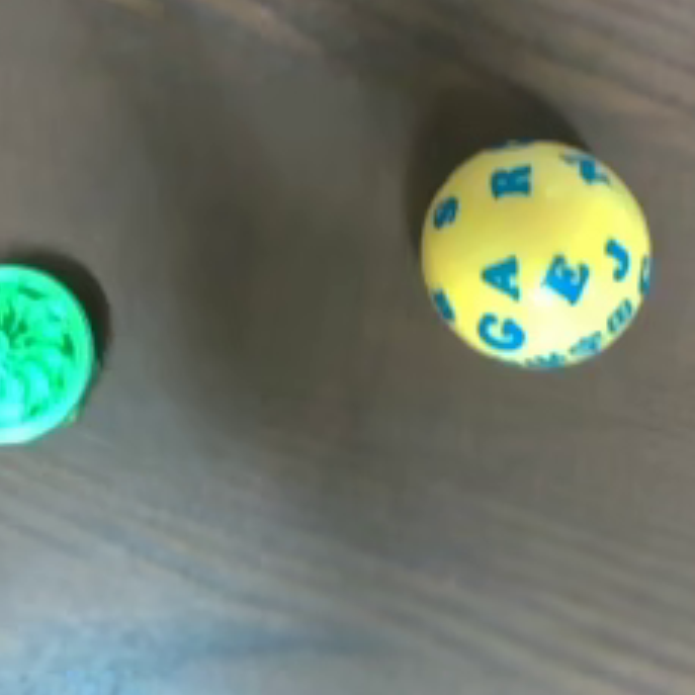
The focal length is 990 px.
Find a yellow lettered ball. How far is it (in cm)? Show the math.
Location: (535, 220)
Endpoints: (423, 254), (650, 254)
Span in pixels = 650 - 423 = 227 px
Physical span ≈ 6.2 cm
Depth = focal length * physical span / span in pixels = 990 * 6.2 / 227 = 27.0 cm
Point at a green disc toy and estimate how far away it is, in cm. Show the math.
Location: (1, 356)
Endpoints: (3, 265), (3, 444)
Span in pixels = 444 - 265 = 179 px
Physical span ≈ 5.2 cm
Depth = focal length * physical span / span in pixels = 990 * 5.2 / 179 = 28.8 cm
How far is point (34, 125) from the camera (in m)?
0.33
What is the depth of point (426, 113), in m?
0.34
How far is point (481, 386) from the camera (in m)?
0.31
